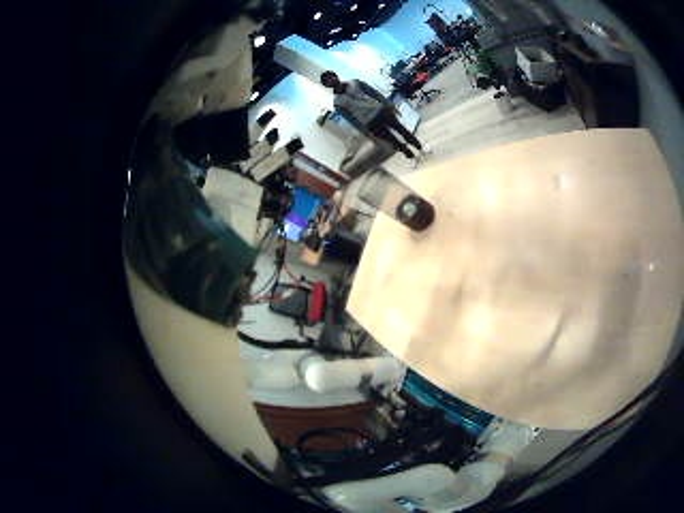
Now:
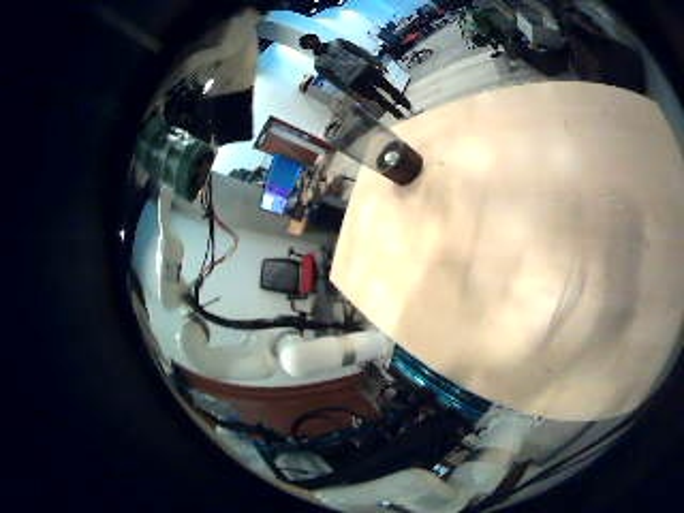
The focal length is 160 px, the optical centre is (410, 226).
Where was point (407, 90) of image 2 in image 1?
[417, 130]
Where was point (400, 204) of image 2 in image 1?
[415, 247]
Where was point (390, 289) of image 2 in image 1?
[405, 322]
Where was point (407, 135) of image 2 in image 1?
[421, 187]
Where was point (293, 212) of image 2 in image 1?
[310, 242]
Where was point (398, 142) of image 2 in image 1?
[414, 195]
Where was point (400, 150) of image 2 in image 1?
[417, 203]
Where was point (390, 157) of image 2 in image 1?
[407, 208]
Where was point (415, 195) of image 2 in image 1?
[429, 240]
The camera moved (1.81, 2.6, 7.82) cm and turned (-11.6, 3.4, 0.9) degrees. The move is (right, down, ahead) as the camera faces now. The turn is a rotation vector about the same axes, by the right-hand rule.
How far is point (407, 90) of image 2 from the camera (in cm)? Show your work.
Same point in image 1: (417, 130)
Lens distortion: too large to triangulate
Depth by eye ≈ 224.9 cm
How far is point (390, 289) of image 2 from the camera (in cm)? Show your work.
Same point in image 1: (405, 322)
Lens distortion: too large to triangulate
Depth by eye ≈ 43.1 cm
